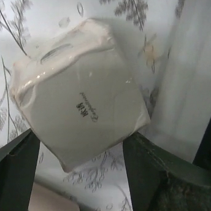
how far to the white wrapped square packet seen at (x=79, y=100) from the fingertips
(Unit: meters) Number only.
0.039

